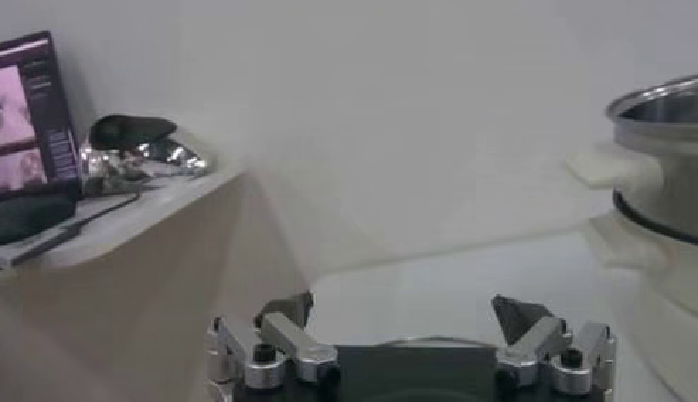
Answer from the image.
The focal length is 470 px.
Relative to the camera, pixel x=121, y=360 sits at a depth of 35.8 inches.
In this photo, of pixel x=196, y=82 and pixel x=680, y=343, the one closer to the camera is pixel x=680, y=343.
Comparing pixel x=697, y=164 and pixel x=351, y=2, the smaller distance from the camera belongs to pixel x=697, y=164.
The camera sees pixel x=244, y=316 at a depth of 32.8 inches.
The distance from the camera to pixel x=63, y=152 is 30.0 inches.
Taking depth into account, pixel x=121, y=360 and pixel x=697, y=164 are 37.8 inches apart.
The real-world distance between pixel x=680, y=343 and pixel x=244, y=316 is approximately 26.5 inches.
